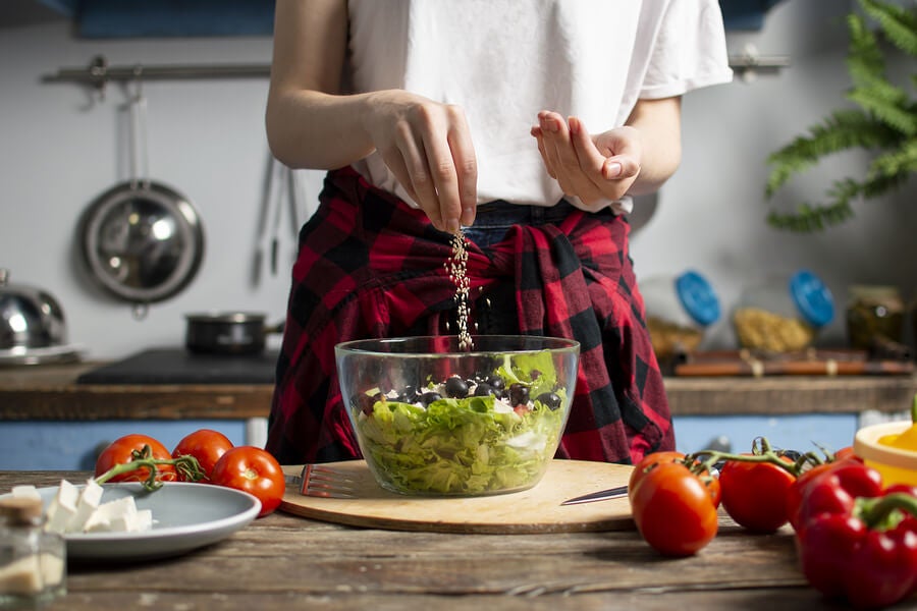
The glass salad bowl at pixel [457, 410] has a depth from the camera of 4.4 feet.
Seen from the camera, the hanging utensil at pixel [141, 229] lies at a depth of 8.6 feet.
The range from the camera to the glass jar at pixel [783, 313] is 8.5 feet.
